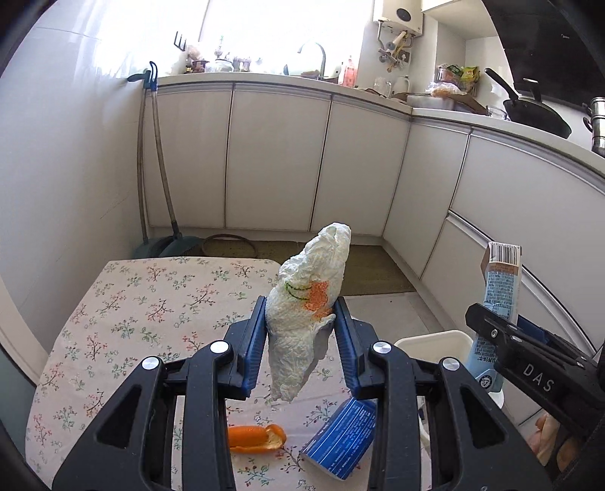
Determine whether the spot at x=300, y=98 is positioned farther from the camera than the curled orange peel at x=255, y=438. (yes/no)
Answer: yes
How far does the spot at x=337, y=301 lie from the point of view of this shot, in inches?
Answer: 4.4 inches
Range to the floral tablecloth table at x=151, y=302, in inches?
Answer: 14.7 inches
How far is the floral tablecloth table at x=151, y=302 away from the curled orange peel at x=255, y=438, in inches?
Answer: 12.3 inches
